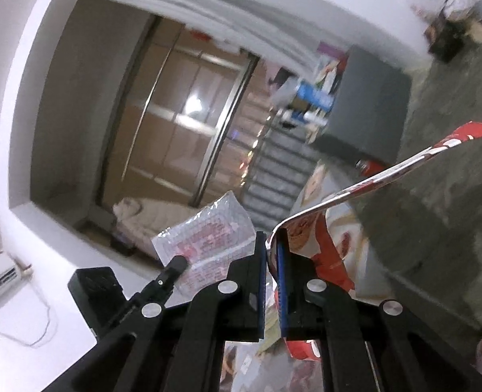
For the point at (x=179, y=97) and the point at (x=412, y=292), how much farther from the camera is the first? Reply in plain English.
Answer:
By about 2.00 meters.
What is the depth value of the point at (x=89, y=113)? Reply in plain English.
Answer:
2.47 meters, roughly.
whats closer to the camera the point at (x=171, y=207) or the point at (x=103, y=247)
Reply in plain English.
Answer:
It looks like the point at (x=103, y=247) is nearer.
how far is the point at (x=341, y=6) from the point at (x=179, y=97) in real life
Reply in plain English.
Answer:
It's about 2.15 meters.
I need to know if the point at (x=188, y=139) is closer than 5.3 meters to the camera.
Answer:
Yes.
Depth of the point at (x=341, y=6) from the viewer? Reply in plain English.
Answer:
I'd say 0.87 meters.
